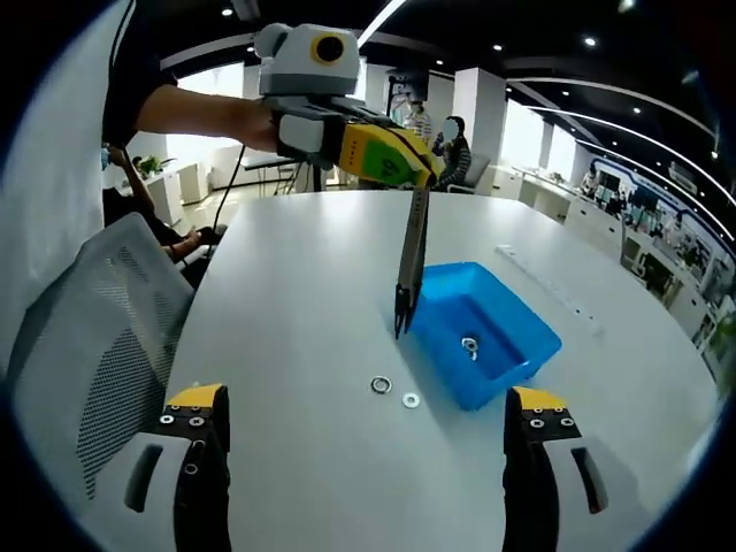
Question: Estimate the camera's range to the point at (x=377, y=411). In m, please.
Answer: Roughly 0.188 m

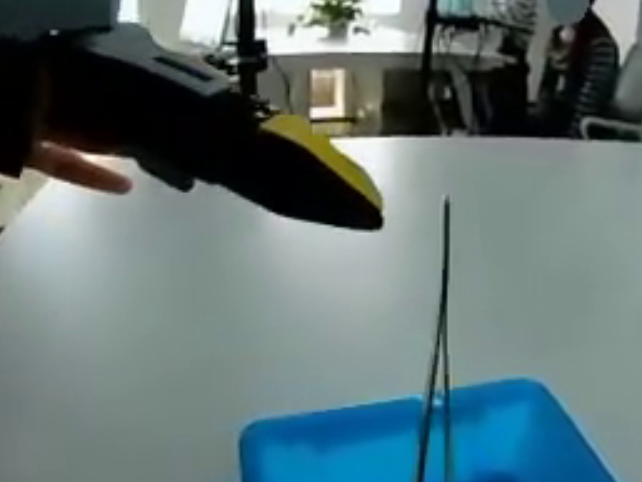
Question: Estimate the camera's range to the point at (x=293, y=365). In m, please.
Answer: Roughly 0.293 m

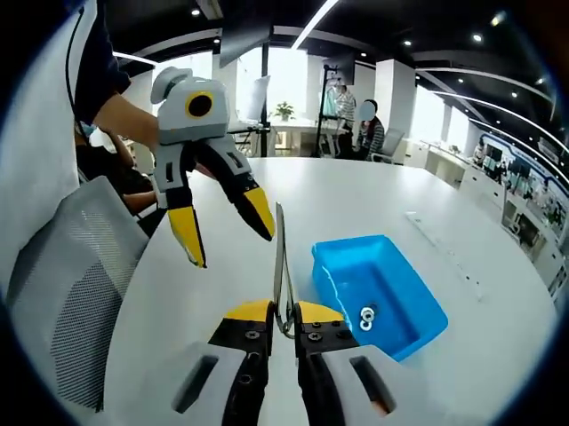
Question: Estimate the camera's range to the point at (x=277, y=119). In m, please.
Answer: Roughly 2.792 m

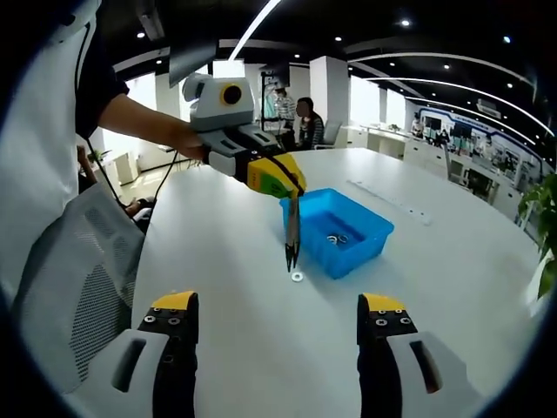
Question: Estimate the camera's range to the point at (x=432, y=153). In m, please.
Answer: Roughly 1.676 m

